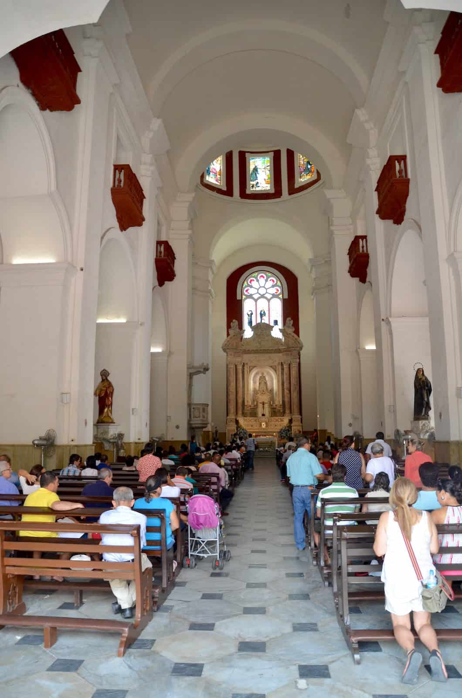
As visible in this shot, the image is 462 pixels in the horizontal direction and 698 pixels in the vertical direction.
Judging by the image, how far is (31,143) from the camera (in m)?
8.16

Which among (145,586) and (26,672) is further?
(145,586)

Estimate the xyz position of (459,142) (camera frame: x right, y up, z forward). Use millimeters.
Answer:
(3464, 3126, 8172)

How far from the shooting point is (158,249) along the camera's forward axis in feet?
51.6

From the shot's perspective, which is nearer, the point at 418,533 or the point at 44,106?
the point at 418,533

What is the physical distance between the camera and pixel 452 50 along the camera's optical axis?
25.0 ft

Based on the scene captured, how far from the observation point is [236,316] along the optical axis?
3000 centimetres

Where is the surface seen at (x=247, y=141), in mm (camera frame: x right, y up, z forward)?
(584, 7233, 18750)

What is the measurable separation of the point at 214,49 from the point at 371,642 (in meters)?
14.5

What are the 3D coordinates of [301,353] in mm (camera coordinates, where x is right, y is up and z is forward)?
(3807, -246, 28938)

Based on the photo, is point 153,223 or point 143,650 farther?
point 153,223

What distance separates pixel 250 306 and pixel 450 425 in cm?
2228

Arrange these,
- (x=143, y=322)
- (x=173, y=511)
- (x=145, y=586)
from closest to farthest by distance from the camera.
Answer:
1. (x=145, y=586)
2. (x=173, y=511)
3. (x=143, y=322)

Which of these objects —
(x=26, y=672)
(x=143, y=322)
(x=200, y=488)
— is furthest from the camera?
(x=143, y=322)

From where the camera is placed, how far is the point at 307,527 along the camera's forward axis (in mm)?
6809

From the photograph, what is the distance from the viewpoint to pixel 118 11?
9.91m

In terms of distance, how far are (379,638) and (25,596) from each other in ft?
9.63

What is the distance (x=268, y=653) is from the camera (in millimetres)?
3447

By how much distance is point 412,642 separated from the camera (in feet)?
10.2

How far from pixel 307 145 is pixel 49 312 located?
41.0ft

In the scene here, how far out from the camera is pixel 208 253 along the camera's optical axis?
2372cm

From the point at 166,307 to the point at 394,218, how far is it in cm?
832

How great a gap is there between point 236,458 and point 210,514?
7.70 meters
